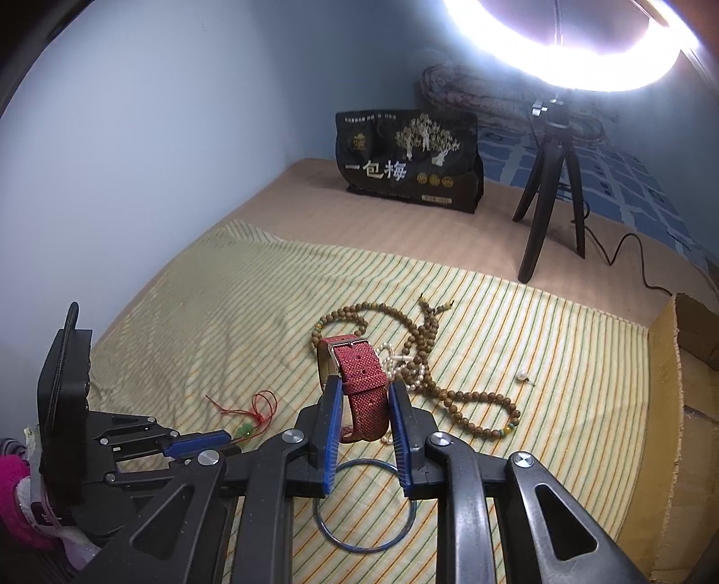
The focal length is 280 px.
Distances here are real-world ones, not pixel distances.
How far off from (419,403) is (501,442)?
0.071 m

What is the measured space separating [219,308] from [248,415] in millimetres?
158

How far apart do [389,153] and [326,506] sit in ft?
1.457

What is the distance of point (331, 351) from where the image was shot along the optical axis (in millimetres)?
136

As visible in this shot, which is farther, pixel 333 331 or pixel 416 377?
pixel 333 331

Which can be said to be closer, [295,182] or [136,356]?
[136,356]

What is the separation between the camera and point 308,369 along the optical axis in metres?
0.240

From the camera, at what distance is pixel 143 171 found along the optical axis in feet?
1.079

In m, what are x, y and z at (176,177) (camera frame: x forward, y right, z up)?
(0.392, -0.351, 0.257)

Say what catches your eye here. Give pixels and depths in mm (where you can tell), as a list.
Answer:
- ring-light tripod [551, 198]
- red-strapped watch [362, 387]: 119 mm
- cardboard box [674, 404]
- black snack bag [409, 161]: 364 mm

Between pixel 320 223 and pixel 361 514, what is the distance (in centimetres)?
37.8

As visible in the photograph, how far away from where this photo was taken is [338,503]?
16.0 cm

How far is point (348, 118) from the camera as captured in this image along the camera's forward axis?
36.8 cm

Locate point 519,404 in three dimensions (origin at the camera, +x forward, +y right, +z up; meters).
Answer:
(0.182, 0.122, -0.072)

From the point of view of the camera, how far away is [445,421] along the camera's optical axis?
18.7 centimetres

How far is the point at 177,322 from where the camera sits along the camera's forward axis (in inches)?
12.54

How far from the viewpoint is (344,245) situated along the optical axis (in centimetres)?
35.7
